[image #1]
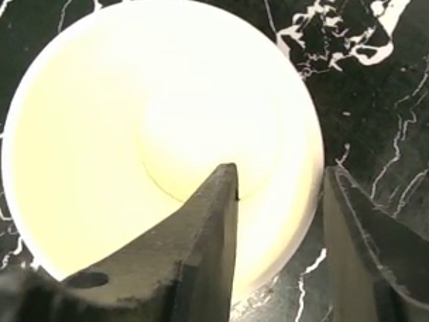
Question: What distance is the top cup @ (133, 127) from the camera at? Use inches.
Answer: 7.4 in, roughly.

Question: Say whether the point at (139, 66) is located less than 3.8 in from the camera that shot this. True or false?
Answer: False

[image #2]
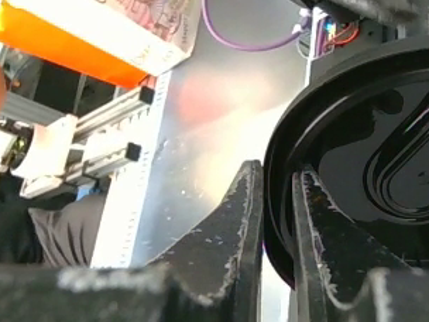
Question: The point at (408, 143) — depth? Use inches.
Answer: It's 5.5 in away.

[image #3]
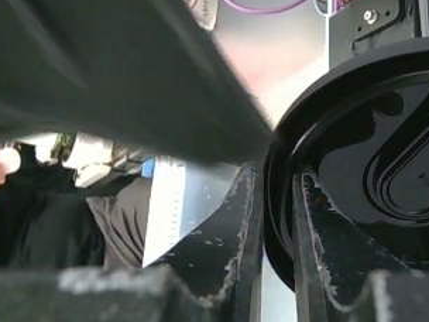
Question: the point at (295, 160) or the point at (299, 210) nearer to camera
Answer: The point at (299, 210), by the look of it.

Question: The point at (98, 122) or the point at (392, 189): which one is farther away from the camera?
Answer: The point at (392, 189), it's more distant.

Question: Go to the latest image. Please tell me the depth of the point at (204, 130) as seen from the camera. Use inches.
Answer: 3.9 in.

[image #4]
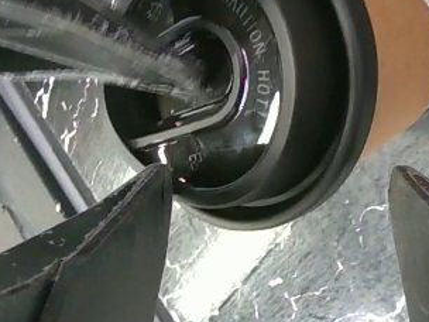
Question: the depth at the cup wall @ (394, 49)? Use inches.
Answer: Roughly 5.8 in from the viewpoint.

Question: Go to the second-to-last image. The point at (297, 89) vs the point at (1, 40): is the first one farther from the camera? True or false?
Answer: True

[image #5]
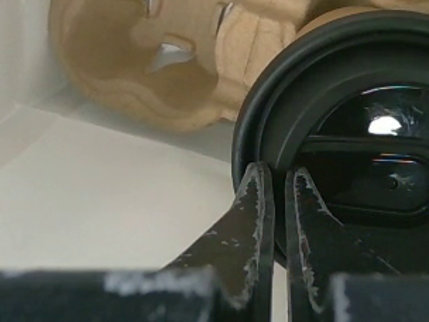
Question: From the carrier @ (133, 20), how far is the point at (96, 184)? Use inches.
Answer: 3.9 in

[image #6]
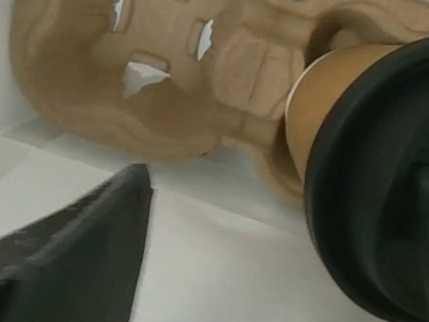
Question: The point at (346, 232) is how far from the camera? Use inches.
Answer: Looks like 6.0 in.

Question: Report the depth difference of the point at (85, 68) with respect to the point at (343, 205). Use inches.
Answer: Around 4.9 in deeper.

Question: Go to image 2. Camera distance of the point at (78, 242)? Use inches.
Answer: 42.2 in, roughly.

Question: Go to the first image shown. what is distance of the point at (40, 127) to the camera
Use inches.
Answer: The camera is 6.4 in from the point at (40, 127).

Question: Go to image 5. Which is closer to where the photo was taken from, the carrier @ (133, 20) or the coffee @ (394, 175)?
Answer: Going with the coffee.

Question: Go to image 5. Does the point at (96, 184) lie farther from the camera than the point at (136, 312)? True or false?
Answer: True

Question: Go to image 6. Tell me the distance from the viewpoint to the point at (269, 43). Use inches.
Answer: The camera is 9.2 in from the point at (269, 43).

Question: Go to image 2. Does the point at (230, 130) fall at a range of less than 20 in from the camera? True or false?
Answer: False

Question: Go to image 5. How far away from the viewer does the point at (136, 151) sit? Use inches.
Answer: Close to 11.7 in.

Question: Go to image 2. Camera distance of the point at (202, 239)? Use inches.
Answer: Approximately 3.8 in.

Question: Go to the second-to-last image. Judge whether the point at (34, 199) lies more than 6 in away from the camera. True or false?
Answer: True

